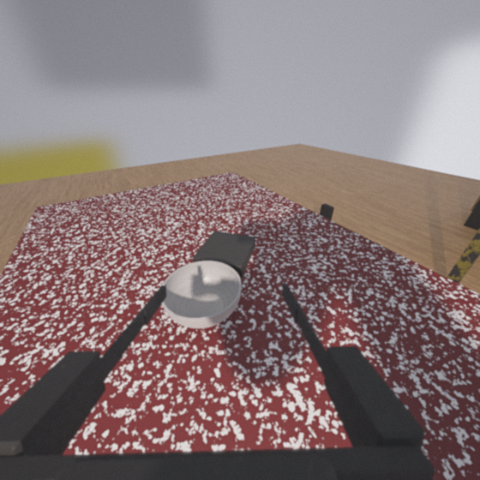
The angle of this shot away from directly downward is 57 degrees.
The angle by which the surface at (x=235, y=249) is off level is 0 degrees.
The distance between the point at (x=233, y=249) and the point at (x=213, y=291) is 8.0 cm.
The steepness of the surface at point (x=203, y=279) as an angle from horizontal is 52 degrees.
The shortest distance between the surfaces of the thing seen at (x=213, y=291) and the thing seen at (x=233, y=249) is 2.3 cm.
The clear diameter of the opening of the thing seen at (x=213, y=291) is 9.1 cm.
